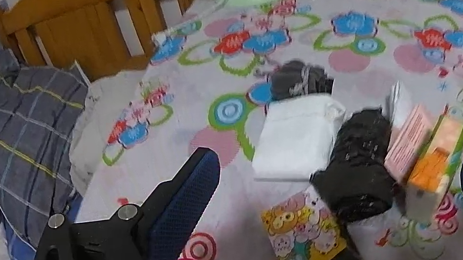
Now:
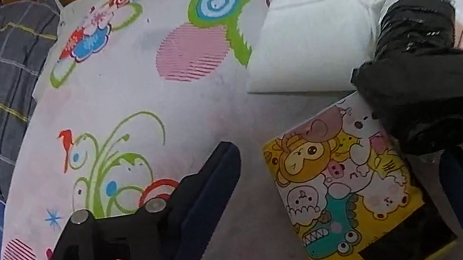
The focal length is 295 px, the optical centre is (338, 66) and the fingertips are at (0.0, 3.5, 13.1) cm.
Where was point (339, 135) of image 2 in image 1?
[303, 208]
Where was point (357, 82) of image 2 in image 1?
[312, 182]
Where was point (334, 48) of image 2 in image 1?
[306, 151]
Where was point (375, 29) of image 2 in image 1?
[335, 137]
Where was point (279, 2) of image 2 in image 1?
[272, 116]
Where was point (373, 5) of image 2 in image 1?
[336, 117]
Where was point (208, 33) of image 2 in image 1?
[224, 135]
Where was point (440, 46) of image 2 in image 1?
[368, 155]
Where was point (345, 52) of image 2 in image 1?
[313, 155]
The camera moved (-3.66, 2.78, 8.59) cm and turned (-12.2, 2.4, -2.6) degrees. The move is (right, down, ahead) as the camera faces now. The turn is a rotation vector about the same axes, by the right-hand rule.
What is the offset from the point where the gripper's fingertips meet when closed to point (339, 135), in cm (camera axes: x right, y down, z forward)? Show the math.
Match in image 1: (303, 208)
Lens distortion: too large to triangulate
Estimated depth ≈ 11.4 cm
Right of the camera = (x − centre x) × depth ÷ focal length = (339 − 338) × 11.4 ÷ 295 = 0.0 cm
Down from the camera = (y − centre y) × depth ÷ focal length = (135 − 66) × 11.4 ÷ 295 = 2.7 cm
From the fingertips = (right, down, depth) − fingertips = (0.0, 2.7, 11.4) − (0.0, 3.5, 13.1) = (0.0, -0.8, -1.7) cm
Between the fingers? maybe
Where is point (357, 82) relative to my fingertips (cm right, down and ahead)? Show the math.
Match in image 1: (312, 182)
Lens distortion: small
Corrected for the turn = (312, 182) rotated by (12.2, -2.4, 2.6) degrees = (298, 113)
Parallax in x = 298 − 357 = -59 px
Pixels from centre = 298 − 338 = -40 px
Depth = (focal length × move right − pixels from centre × move ahead) ÷ parallax = (295 × (-3.66) − (-40) × 8.59) ÷ (-59) = (-1079.7 − (-343.6)) ÷ (-59) = -736.1 ÷ (-59) = 12.5 cm
Right of the camera = (x − centre x) × depth ÷ focal length = (357 − 338) × 12.5 ÷ 295 = 0.8 cm
Down from the camera = (y − centre y) × depth ÷ focal length = (82 − 66) × 12.5 ÷ 295 = 0.7 cm
From the fingertips = (right, down, depth) − fingertips = (0.8, 0.7, 12.5) − (0.0, 3.5, 13.1) = (0.8, -2.8, -0.6) cm
Between the fingers? no
